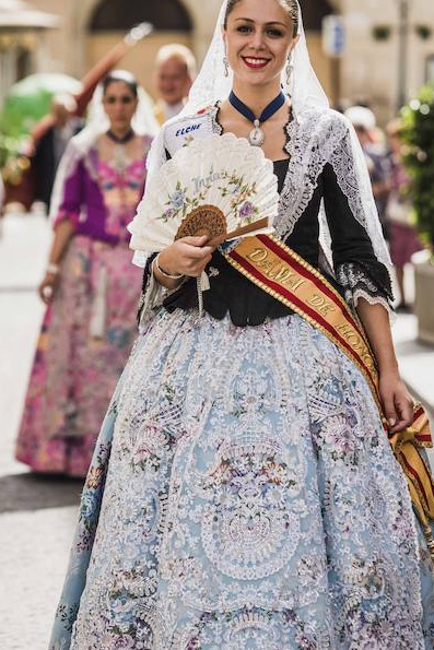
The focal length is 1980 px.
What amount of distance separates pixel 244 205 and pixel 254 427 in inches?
19.6

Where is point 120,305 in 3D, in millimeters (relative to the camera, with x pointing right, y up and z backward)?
(-434, 89, -8921)

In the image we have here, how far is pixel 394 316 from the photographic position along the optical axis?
15.2 ft

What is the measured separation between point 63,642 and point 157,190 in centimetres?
104

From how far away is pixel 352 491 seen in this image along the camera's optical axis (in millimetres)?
4305

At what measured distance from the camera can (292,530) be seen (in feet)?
13.8

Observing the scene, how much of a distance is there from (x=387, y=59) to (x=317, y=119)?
39.4 metres

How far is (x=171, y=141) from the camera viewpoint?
184 inches

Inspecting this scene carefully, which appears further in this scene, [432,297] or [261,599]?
[432,297]

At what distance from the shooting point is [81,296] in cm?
902

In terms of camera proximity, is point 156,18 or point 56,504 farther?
point 156,18

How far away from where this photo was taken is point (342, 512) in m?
4.28

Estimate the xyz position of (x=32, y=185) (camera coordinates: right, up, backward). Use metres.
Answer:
(-1.96, 1.49, -21.09)

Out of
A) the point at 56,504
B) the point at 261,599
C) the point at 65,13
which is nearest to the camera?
the point at 261,599

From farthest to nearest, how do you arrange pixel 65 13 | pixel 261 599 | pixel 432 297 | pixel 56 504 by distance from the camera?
1. pixel 65 13
2. pixel 432 297
3. pixel 56 504
4. pixel 261 599

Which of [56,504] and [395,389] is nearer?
[395,389]

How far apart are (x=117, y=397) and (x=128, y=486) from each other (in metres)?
0.27

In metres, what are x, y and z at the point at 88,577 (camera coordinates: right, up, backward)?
(-0.28, -0.56, -4.35)

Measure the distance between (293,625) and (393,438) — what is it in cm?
58

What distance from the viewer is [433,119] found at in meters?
14.6

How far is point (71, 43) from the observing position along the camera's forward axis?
43700 mm

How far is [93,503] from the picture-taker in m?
4.49

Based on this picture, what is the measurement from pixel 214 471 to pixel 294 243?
24.6 inches
